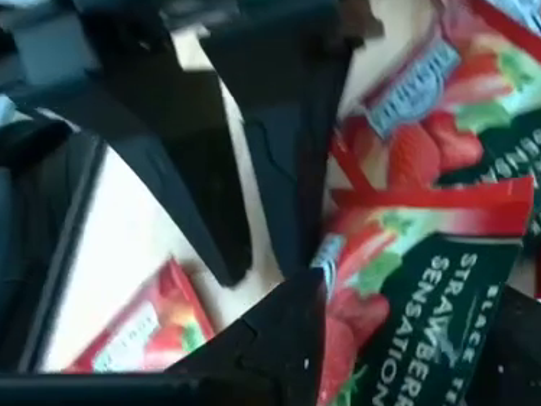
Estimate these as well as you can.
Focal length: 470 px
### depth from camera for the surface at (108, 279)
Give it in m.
I'd estimate 0.206 m.

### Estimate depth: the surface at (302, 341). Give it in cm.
I'd estimate 7.6 cm.

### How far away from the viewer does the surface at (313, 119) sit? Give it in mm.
Maybe 131 mm.

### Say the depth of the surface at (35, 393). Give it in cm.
Its depth is about 4.0 cm.

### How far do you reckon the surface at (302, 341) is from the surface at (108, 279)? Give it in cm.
Roughly 14.8 cm.

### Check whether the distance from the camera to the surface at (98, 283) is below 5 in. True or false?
false

